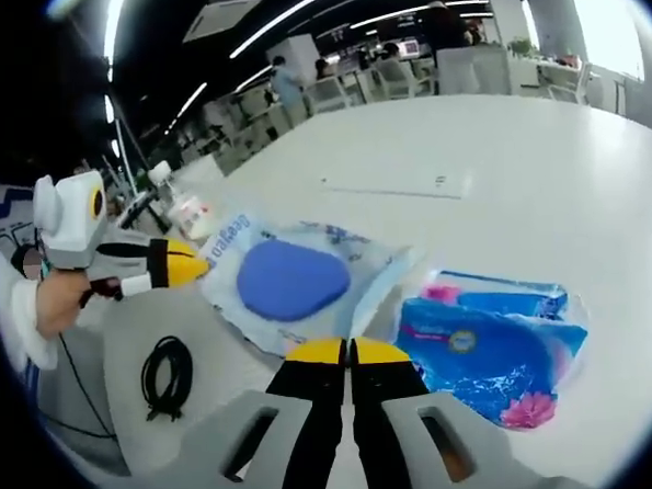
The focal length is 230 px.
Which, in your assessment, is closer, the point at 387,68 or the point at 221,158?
the point at 387,68

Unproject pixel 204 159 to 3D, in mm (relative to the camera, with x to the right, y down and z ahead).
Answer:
(-1114, -748, 1792)

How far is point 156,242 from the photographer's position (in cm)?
18.8

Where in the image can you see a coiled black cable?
(168, 374)

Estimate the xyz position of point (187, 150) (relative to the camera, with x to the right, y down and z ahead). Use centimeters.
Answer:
(-278.4, -180.4, 374.6)

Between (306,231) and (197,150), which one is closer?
(306,231)

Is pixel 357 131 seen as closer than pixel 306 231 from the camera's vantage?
No

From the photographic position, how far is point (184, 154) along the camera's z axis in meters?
3.73

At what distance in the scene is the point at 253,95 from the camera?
3831 mm

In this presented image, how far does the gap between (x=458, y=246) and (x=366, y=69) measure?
347.4cm

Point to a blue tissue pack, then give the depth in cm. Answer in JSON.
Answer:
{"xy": [494, 343], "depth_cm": 10.7}

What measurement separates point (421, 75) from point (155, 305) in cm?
296.3

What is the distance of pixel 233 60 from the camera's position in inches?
132.59

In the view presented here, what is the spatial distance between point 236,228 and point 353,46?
11.667ft

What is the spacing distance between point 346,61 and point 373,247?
355.9cm

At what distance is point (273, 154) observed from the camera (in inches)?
27.70

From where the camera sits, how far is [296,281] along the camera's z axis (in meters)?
0.18

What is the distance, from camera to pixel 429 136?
1.261 ft

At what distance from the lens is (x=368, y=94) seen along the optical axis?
9.257ft
